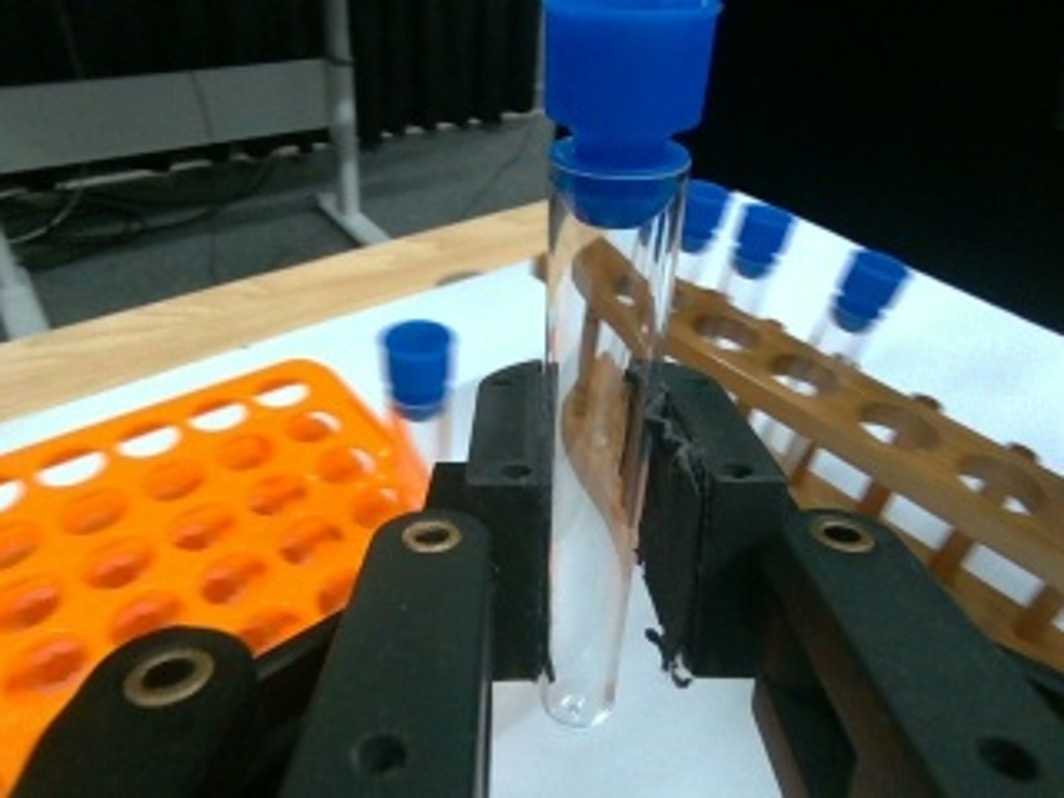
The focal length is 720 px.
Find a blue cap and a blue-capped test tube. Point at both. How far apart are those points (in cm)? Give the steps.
Blue cap: pixel (413, 340), depth: about 16.2 cm
Blue-capped test tube: pixel (766, 224), depth: about 21.7 cm
Gap across the image: about 10.5 cm
Depth gap = 21.7 - 16.2 = 5.5 cm
Total distance = sqrt(gap across the image^2 + depth gap^2) = sqrt(10.5^2 + 5.5^2) = 11.9 cm
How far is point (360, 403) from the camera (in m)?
0.251
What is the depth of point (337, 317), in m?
0.419
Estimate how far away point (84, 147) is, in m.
1.425
